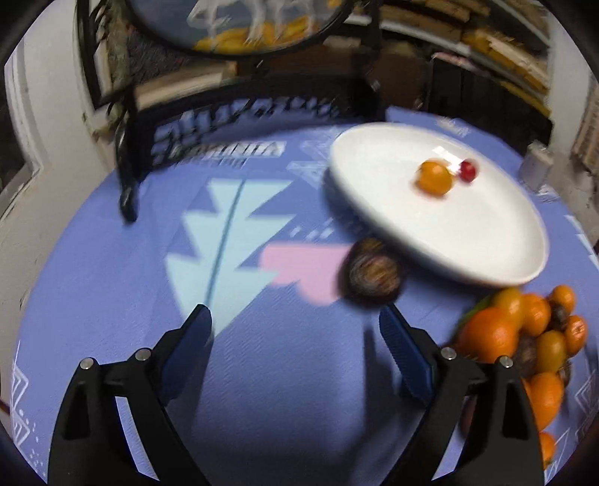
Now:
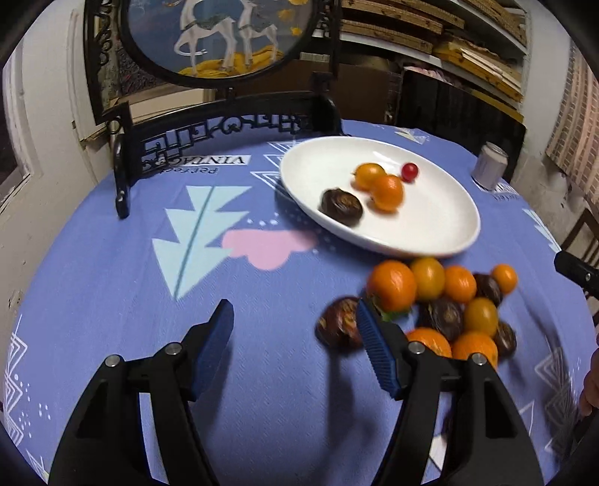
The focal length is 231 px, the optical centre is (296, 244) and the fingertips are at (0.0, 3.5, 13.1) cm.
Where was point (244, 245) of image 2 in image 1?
[291, 267]
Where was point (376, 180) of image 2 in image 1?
[440, 179]
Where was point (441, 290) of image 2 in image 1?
[521, 326]
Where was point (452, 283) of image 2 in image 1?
[528, 316]
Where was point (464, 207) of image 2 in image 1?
[527, 220]
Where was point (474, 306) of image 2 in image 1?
[545, 340]
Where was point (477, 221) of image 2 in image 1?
[543, 241]
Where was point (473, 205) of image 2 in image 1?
[536, 220]
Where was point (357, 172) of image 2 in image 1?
[422, 168]
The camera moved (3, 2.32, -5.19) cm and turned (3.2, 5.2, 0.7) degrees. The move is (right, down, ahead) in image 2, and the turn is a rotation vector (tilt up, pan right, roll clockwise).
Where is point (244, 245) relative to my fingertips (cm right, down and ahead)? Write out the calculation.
Match in image 1: (291, 267)
Lens distortion: small
With the camera's turn undone = (291, 267) rotated by (-3.2, -5.2, -0.7) degrees = (270, 280)
Disparity in y = 280 − 245 = 35 px
Pixels from centre = 280 − 244 = 36 px
Depth = (focal length × move down − pixels from centre × move ahead) / disparity = (231 × 2.32 − 36 × (-5.19)) / 35 = (535.92 − (-186.84)) / 35 = 722.76 / 35 = 20.7 cm
Right of the camera = (x − centre x) × depth / focal length = (244 − 296) × 20.7 / 231 = -4.7 cm
Down from the camera = (y − centre y) × depth / focal length = (245 − 244) × 20.7 / 231 = 0.1 cm
From the fingertips = (right, down, depth) − fingertips = (-4.7, 0.1, 20.7) − (0.0, 3.5, 13.1) = (-4.7, -3.4, 7.6) cm
Between the fingers? no
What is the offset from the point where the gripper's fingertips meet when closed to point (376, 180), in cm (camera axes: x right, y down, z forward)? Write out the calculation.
Match in image 1: (440, 179)
Lens distortion: too large to triangulate
Estimated depth ≈ 23.3 cm
Right of the camera ≈ 8.6 cm
Down from the camera ≈ -7.0 cm
From the fingertips = (right, down, depth) − fingertips = (8.6, -7.0, 23.3) − (0.0, 3.5, 13.1) = (8.6, -10.5, 10.2) cm
Between the fingers? no
